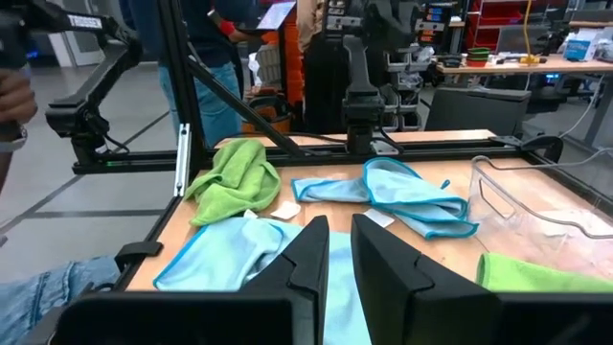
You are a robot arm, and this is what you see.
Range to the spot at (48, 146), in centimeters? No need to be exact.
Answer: It's 309 cm away.
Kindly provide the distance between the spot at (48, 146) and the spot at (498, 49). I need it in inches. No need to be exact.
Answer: Approximately 173 in.
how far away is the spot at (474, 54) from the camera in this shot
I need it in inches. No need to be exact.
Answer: Maybe 87 in.
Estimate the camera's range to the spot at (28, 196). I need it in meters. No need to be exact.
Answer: About 2.21 m from the camera.
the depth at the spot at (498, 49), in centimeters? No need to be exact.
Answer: It's 272 cm away.
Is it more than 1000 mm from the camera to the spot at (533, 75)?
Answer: yep
